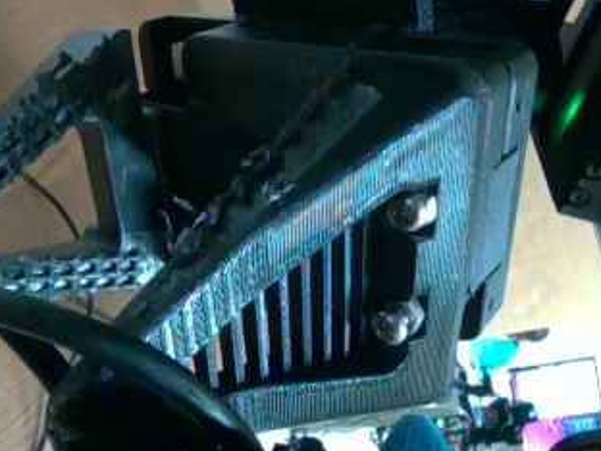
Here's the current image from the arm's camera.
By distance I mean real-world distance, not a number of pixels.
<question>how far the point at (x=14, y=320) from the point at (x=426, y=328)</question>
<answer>around 7.0 cm</answer>
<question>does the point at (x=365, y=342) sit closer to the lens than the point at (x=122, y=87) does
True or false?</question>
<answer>true</answer>
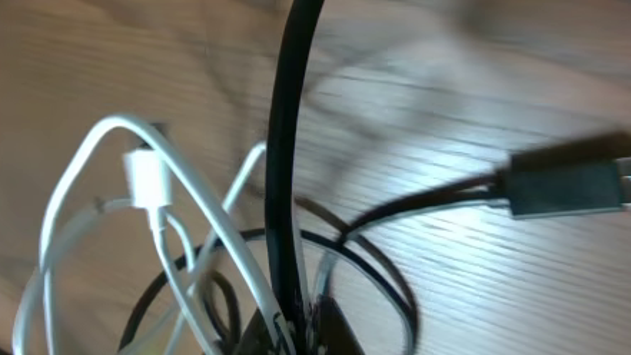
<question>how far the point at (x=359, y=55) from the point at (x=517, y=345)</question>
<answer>around 12.2 cm</answer>
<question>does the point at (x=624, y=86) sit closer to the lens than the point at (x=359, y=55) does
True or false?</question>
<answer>true</answer>
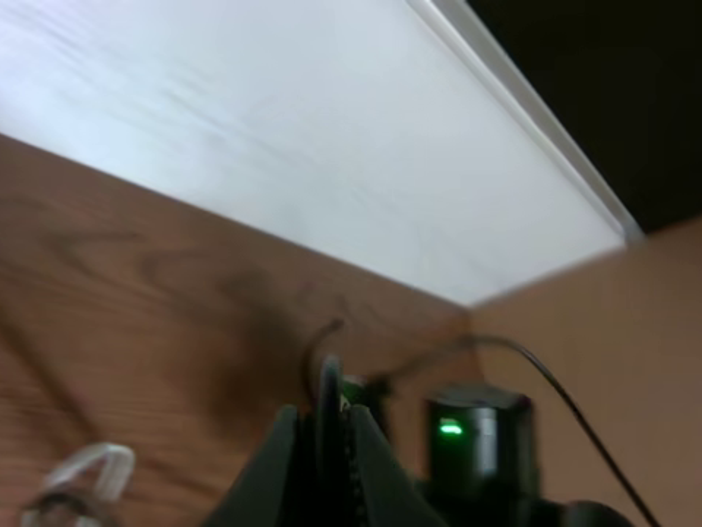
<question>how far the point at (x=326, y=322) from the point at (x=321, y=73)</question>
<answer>around 38.1 cm</answer>
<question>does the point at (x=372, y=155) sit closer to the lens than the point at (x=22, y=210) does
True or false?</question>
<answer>false</answer>
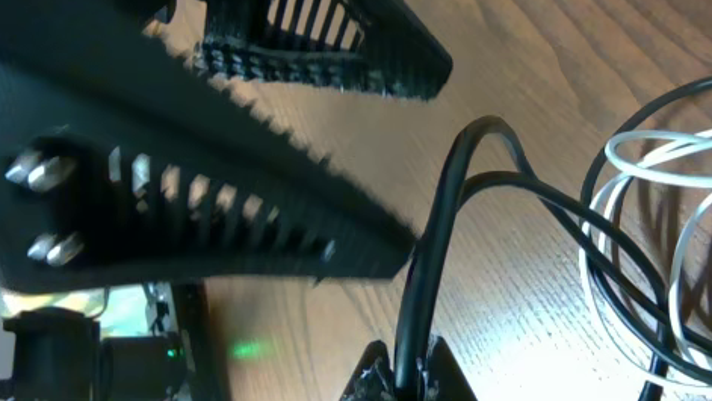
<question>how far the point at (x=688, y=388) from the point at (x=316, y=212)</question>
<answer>around 17.0 cm</answer>
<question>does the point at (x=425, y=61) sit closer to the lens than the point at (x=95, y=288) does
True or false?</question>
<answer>false</answer>
